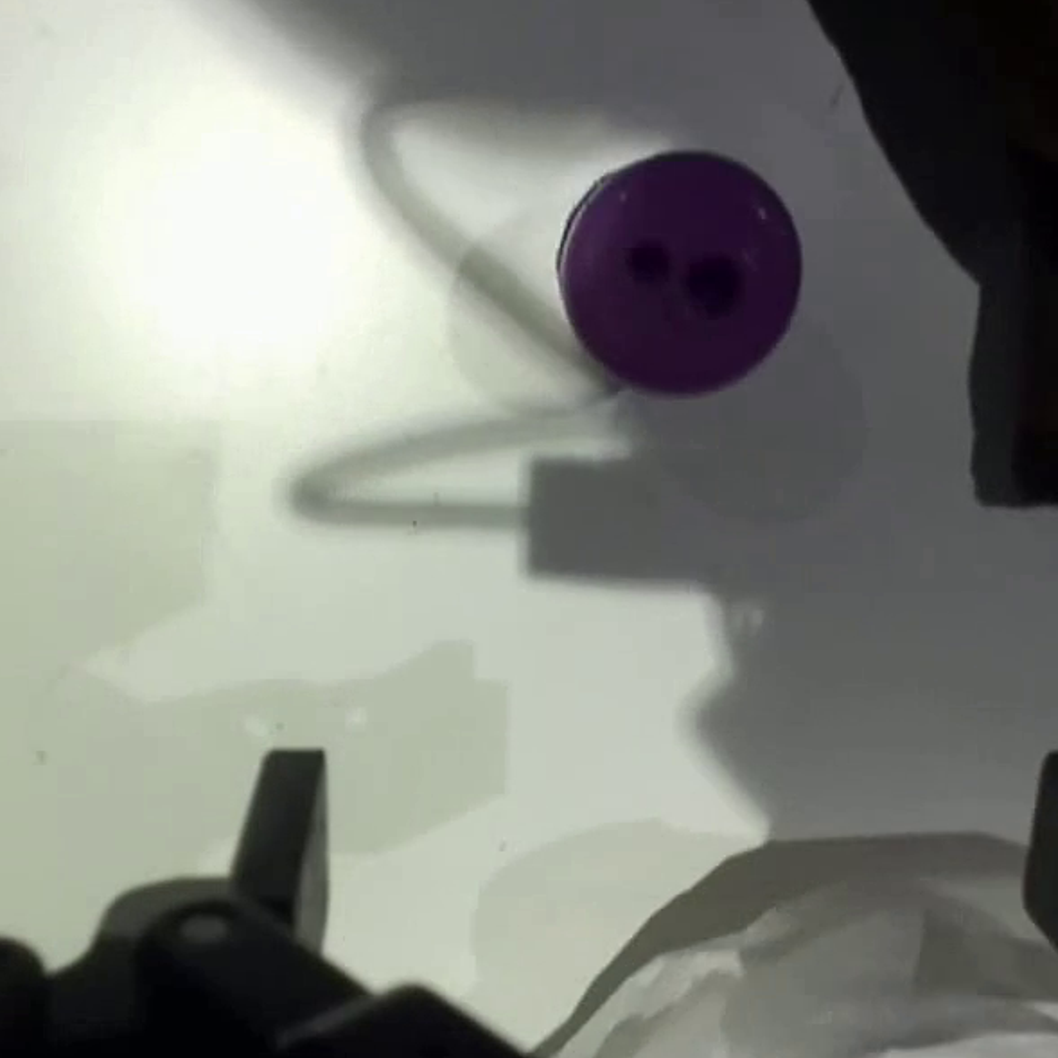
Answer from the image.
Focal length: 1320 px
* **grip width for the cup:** 4.5 cm
